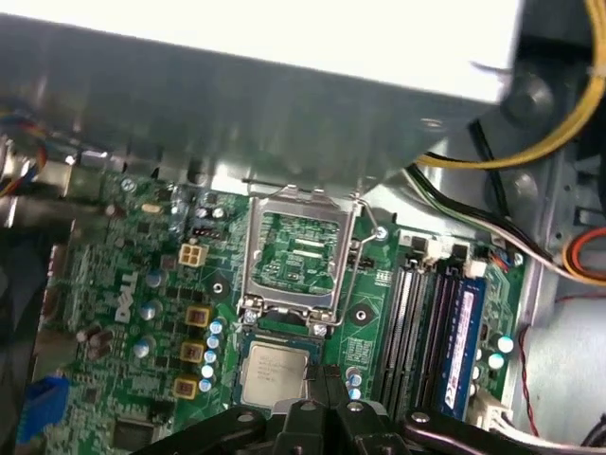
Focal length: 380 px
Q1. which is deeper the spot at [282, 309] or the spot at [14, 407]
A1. In this photo, of the spot at [282, 309] and the spot at [14, 407], the more distant one is the spot at [282, 309].

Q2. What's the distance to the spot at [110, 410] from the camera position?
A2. The depth of the spot at [110, 410] is 19.4 cm.

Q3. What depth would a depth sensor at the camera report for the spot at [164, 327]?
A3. The spot at [164, 327] lies at roughly 19.5 cm from the camera.

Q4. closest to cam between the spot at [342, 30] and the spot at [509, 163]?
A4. From the camera's viewpoint, the closer of the spot at [342, 30] and the spot at [509, 163] is the spot at [342, 30].

